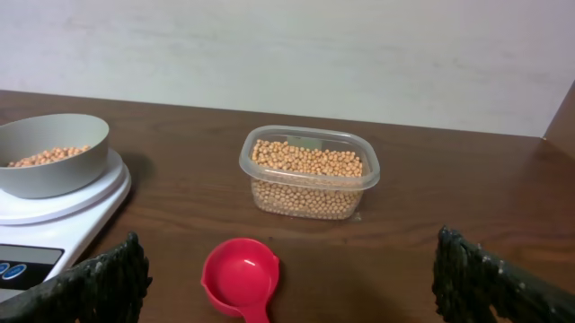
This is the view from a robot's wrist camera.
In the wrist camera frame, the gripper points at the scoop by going down.
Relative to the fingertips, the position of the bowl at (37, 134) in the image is higher.
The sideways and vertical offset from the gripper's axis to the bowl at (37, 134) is 11.3 inches left and 1.6 inches down.
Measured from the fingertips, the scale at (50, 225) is 11.8 inches away.
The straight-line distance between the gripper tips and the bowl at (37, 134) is 14.8 inches.
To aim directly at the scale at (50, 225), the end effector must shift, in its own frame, down.
